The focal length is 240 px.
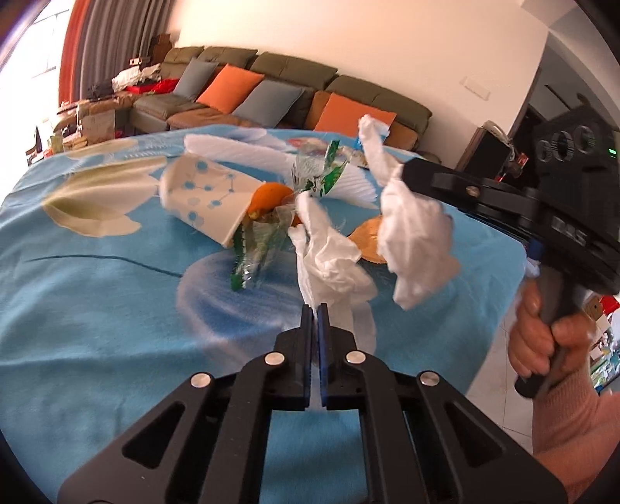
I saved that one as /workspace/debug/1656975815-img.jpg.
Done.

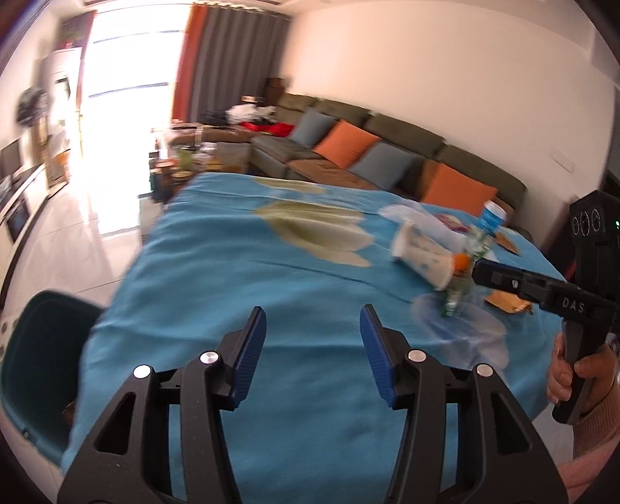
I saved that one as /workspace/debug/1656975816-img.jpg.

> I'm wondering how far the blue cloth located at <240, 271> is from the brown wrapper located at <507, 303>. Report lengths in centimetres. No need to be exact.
roughly 36 cm
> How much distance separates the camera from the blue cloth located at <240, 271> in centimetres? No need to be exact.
Roughly 21 cm.
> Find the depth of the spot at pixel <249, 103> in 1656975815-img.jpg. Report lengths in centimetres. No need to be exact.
Depth: 140 cm.
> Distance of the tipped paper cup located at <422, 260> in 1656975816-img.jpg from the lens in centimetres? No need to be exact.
The tipped paper cup located at <422, 260> in 1656975816-img.jpg sits about 27 cm away.
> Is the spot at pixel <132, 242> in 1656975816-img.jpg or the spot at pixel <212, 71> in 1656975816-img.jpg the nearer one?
The closer one is the spot at pixel <132, 242> in 1656975816-img.jpg.
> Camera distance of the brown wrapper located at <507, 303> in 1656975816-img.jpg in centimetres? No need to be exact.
It's about 26 cm away.
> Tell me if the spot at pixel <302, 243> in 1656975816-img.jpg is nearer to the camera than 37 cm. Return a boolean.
true
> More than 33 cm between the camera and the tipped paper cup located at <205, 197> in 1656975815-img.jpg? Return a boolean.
false
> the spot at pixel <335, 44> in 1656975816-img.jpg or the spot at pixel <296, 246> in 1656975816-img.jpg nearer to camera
The spot at pixel <296, 246> in 1656975816-img.jpg is in front.
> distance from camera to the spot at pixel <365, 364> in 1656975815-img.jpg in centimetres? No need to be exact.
Depth: 7 cm.
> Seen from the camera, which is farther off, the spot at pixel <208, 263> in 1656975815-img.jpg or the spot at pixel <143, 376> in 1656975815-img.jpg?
The spot at pixel <208, 263> in 1656975815-img.jpg is the farther one.
